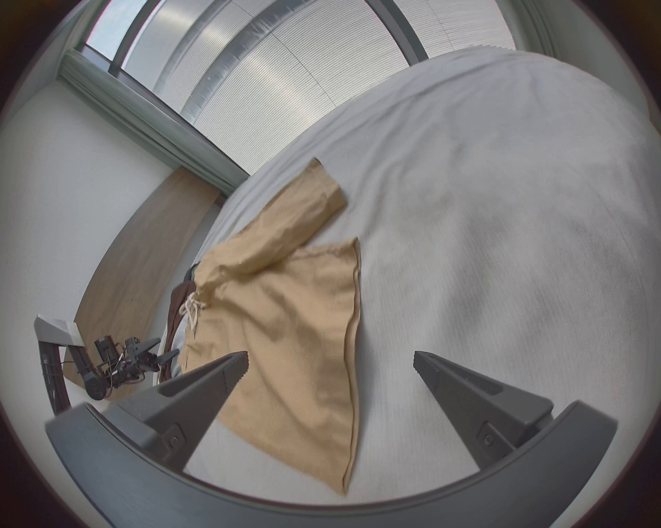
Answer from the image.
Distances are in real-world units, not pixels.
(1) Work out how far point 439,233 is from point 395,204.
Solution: 65 mm
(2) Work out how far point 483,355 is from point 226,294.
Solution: 349 mm
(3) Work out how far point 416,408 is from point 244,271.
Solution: 291 mm
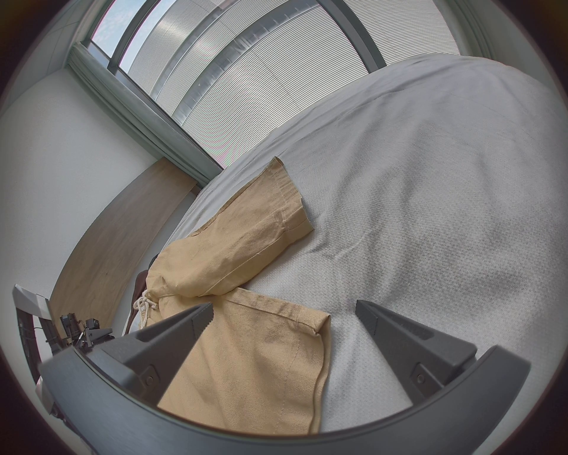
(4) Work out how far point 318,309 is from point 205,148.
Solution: 1419 mm
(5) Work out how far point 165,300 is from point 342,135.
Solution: 411 mm
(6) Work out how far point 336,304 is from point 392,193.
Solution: 92 mm
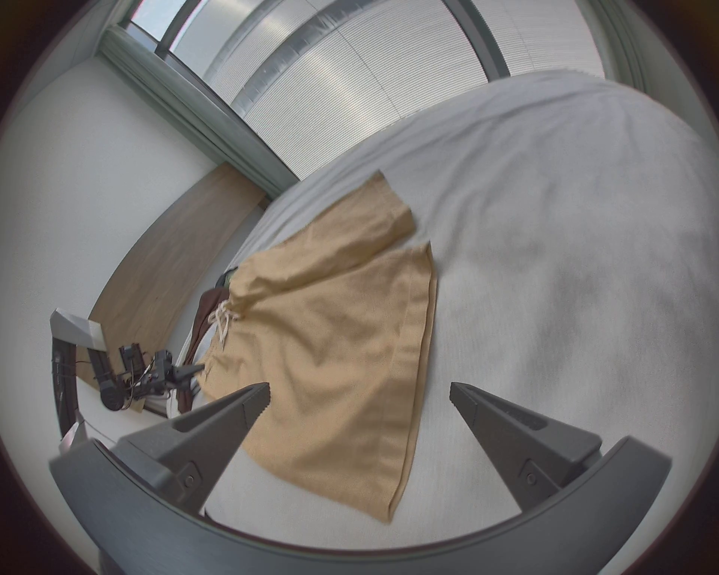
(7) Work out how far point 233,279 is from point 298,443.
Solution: 383 mm
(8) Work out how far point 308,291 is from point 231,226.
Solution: 1127 mm
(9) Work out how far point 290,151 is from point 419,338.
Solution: 1426 mm
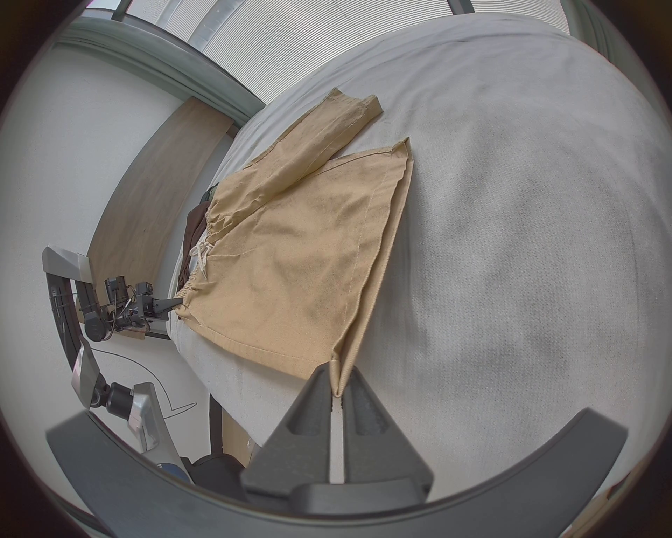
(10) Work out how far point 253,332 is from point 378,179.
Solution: 218 mm
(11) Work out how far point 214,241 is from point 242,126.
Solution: 1312 mm
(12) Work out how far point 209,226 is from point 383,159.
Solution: 411 mm
